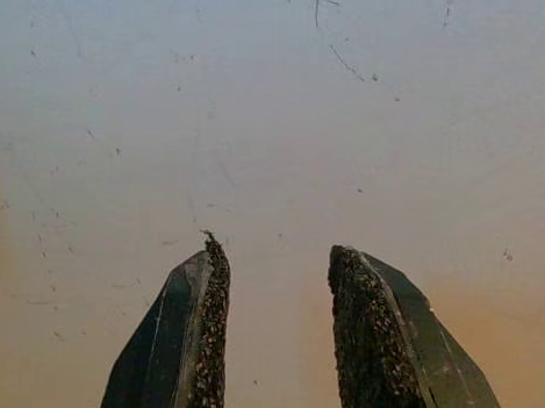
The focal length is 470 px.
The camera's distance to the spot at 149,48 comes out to 19.7 centimetres.
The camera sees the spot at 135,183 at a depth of 22.0 centimetres.
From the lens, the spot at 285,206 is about 21.3 centimetres away.
